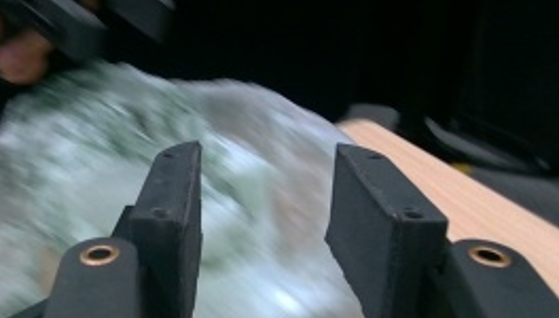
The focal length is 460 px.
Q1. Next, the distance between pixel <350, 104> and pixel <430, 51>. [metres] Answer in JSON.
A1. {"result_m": 0.346}

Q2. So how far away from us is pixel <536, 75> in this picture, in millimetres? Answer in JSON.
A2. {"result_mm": 1597}

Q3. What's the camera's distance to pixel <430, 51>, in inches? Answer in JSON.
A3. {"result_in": 66.6}

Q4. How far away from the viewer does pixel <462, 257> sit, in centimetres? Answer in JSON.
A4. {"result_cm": 7.1}

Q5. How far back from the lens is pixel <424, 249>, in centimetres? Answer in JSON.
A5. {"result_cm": 7.6}

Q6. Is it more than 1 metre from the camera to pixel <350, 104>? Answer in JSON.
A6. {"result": true}

